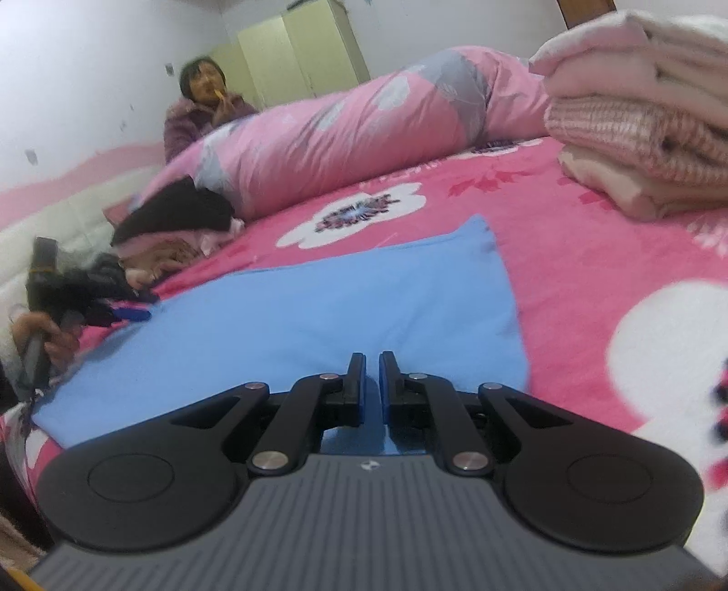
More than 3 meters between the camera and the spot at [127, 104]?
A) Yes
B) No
B) No

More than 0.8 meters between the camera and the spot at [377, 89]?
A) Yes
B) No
B) No

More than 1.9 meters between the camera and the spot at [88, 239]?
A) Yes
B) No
B) No

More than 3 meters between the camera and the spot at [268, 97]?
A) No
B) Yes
A) No

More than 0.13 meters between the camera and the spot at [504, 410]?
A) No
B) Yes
A) No

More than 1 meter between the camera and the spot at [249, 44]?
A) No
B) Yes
B) Yes

